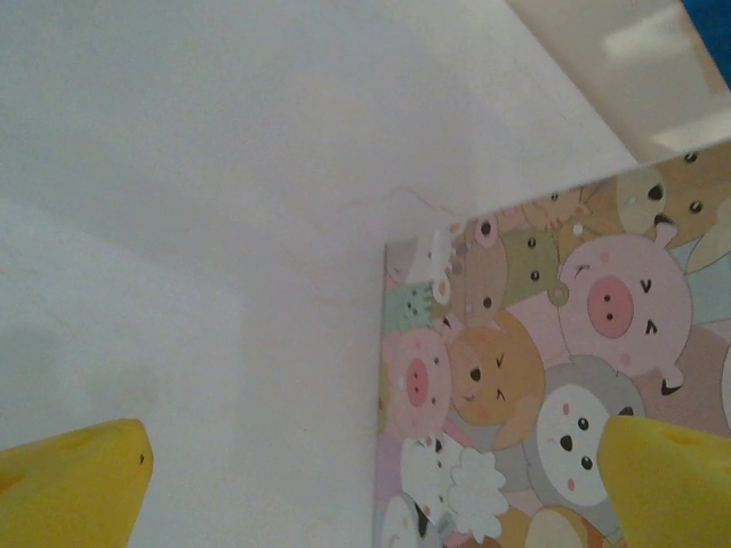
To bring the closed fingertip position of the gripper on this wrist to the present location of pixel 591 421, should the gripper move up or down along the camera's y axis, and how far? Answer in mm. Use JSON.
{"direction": "down", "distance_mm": 29}

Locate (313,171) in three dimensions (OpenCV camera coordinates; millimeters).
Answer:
(-36, -69, 304)

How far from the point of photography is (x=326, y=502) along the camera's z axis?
0.274 meters

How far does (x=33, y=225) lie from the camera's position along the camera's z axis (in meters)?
0.204

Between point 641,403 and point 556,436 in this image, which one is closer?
point 641,403

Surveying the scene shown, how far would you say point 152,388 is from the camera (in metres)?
0.225

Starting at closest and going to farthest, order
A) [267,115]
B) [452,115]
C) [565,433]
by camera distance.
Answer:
[565,433] → [267,115] → [452,115]

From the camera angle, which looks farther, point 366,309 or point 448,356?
point 366,309

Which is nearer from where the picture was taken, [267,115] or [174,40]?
[174,40]

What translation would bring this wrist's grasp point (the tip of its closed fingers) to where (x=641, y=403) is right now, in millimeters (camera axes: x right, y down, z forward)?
(109, 17, 85)

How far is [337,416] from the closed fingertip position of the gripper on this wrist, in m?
0.204

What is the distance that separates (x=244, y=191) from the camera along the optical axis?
27.1 cm

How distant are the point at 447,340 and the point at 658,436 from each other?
0.189 meters

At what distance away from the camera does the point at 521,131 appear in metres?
0.472

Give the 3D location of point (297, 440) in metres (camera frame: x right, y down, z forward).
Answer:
(-0.041, 0.100, 0.269)

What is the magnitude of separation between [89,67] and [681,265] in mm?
289

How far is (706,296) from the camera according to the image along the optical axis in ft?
0.546

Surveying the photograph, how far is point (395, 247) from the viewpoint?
1.064 feet

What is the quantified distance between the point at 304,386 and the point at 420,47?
303 millimetres

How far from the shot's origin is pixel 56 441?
0.081m

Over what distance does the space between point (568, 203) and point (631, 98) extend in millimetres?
477

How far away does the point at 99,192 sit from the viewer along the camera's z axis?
22.3 centimetres

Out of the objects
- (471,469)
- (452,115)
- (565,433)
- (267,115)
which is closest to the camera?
(565,433)

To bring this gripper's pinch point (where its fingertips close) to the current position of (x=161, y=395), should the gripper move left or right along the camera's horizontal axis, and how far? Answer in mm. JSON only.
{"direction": "left", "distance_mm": 106}

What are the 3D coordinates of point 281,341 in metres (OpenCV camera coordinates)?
(-0.051, 0.041, 0.271)

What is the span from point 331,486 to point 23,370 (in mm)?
178

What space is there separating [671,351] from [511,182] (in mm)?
302
